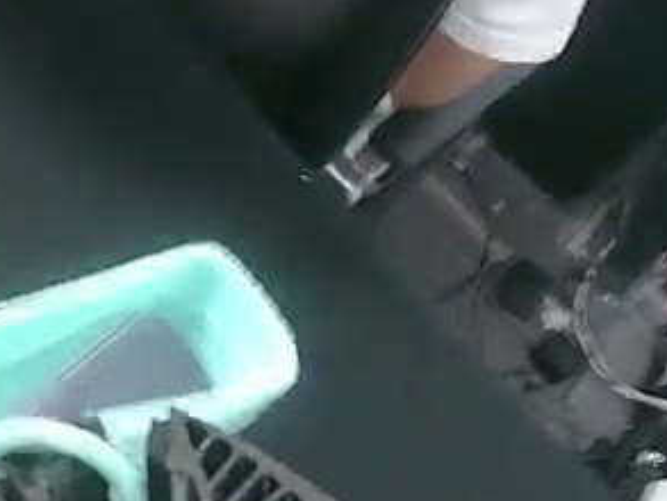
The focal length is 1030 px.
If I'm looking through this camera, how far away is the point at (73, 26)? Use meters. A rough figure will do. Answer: ~0.49 m
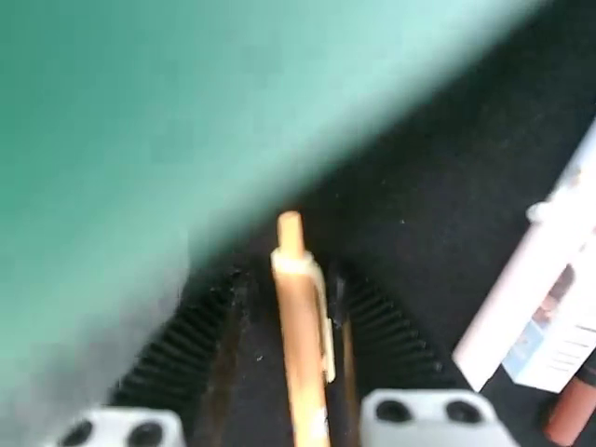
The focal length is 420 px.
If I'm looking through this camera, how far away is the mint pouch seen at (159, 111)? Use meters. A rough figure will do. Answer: ~0.10 m
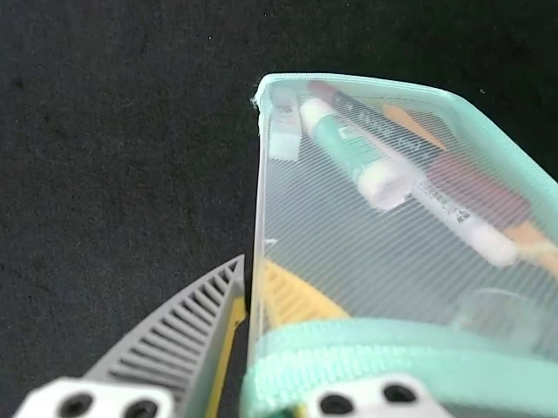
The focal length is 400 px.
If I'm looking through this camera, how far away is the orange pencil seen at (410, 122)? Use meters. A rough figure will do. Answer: ~0.22 m
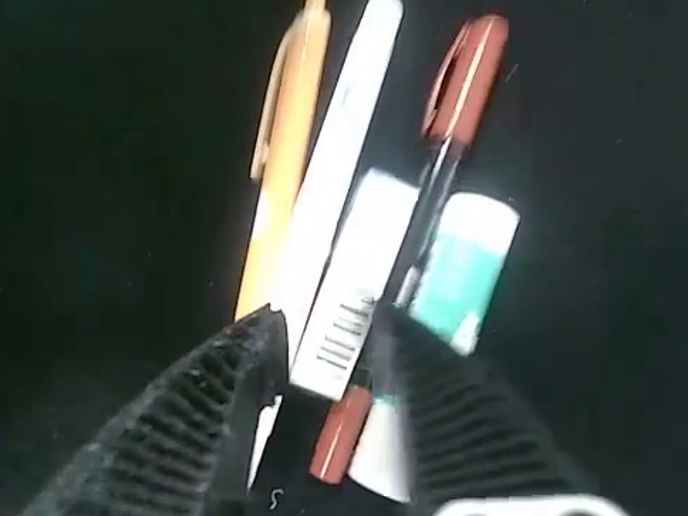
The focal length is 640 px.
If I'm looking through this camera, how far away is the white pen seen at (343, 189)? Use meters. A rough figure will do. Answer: ~0.17 m
